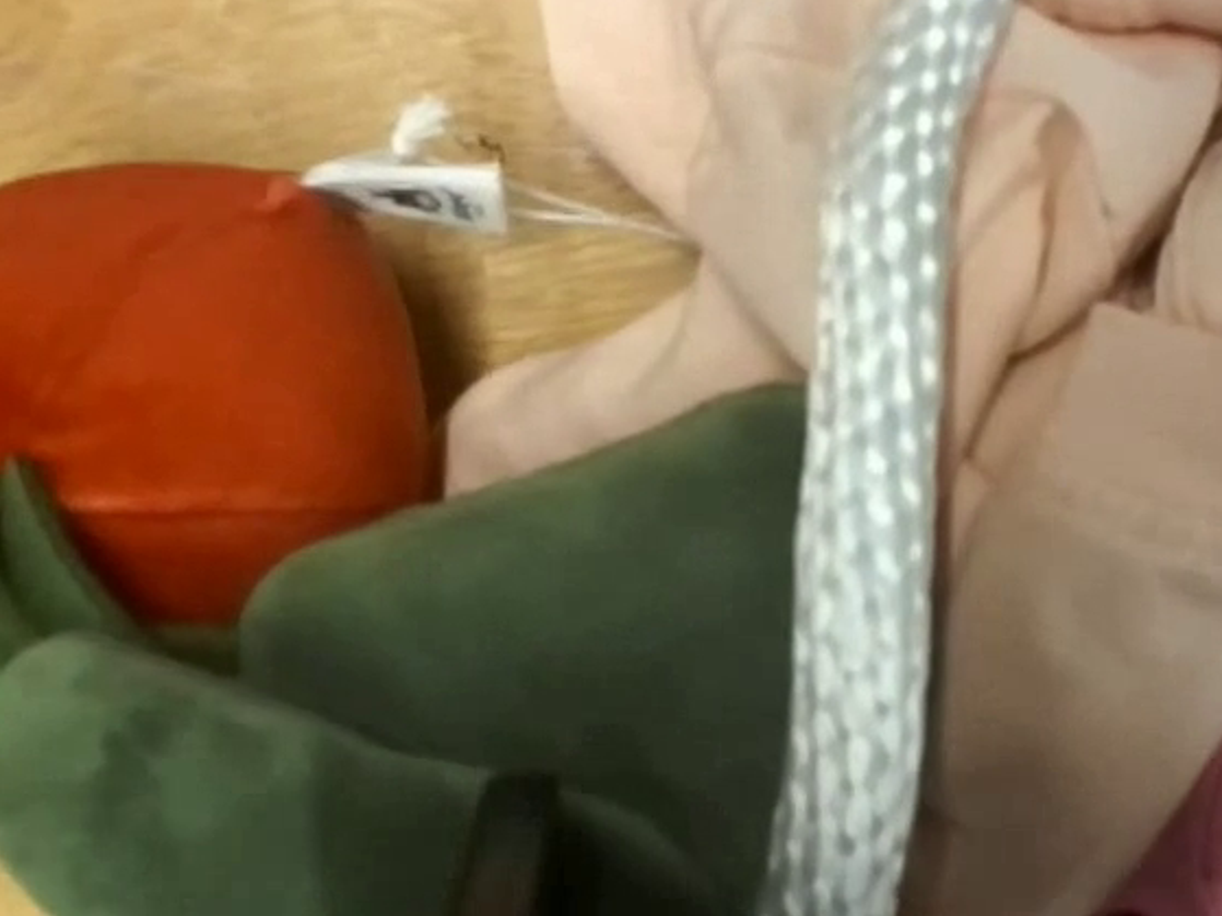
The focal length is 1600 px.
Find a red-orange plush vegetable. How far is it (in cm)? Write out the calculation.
Position in the image: (136, 335)
Endpoints: (71, 174), (147, 620)
Span in pixels = sqrt((147 - 71)**2 + (620 - 174)**2) = 452 px
Physical span ~ 5.9 cm
Depth = focal length * physical span / span in pixels = 1600 * 5.9 / 452 = 20.9 cm
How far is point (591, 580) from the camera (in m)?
0.174
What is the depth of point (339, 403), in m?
0.204
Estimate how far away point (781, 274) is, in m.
0.174
